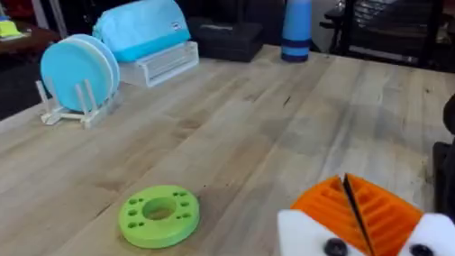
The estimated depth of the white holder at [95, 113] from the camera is 0.570 m.
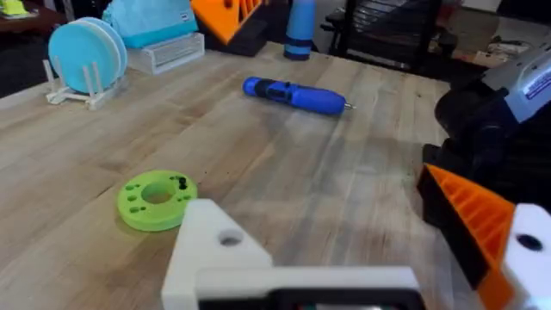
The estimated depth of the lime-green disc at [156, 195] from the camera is 0.391 m.
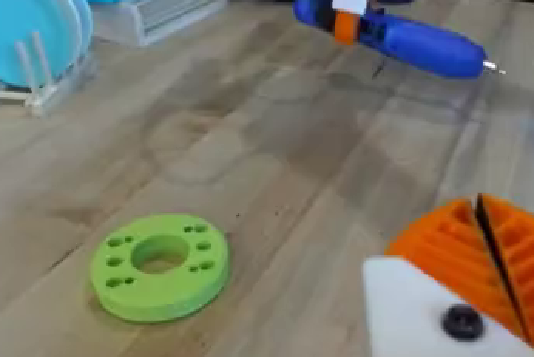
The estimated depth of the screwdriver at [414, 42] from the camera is 0.548 m.
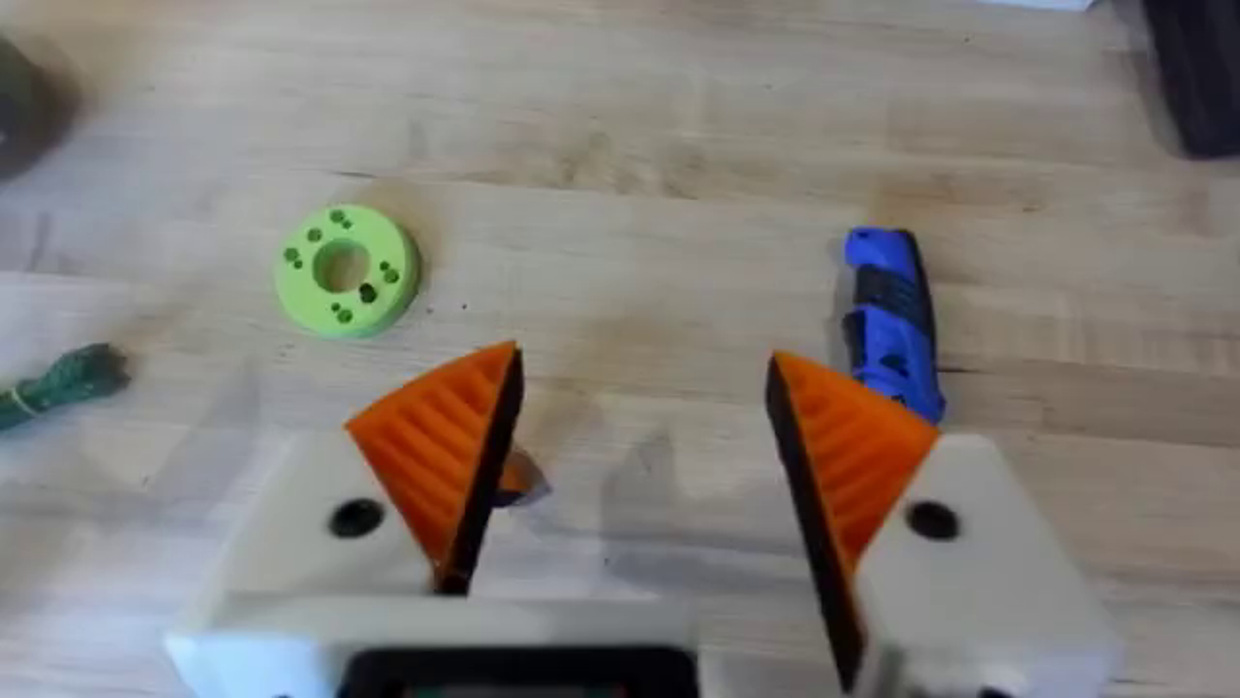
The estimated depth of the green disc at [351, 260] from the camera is 0.481 m.
